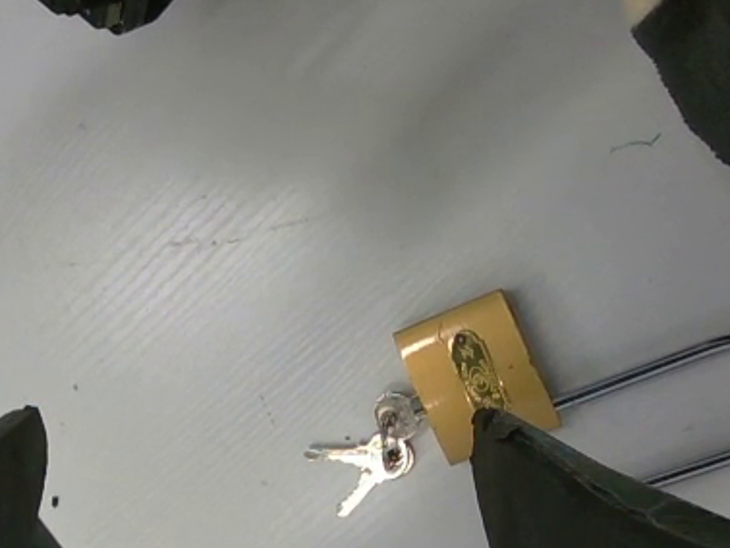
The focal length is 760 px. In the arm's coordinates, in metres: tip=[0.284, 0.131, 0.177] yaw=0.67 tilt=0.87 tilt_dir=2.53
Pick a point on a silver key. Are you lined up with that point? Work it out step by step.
Silver key: at (389, 460)
Spot straight below the gripper: (391, 353)
Gap right in the picture: about 0.000 m
Gap up in the picture: about -0.043 m
Picture right, in the arm's axes = (cos(yaw), sin(yaw)) = (cos(0.67), sin(0.67)) = (0.784, 0.621)
Picture up, in the arm's axes = (-sin(yaw), cos(yaw)) = (-0.621, 0.784)
Move = gap right * picture right + gap up * picture up = 0.000 * (0.784, 0.621) + (-0.043) * (-0.621, 0.784) = (0.027, -0.034) m
Target = tip + move = (0.284, 0.131) + (0.027, -0.034) = (0.311, 0.097) m
Distance to move = sqrt(0.027^2 + (-0.034)^2) = 0.043 m
Lined up (within 0.02 m)? 0.043 >= 0.02, so no
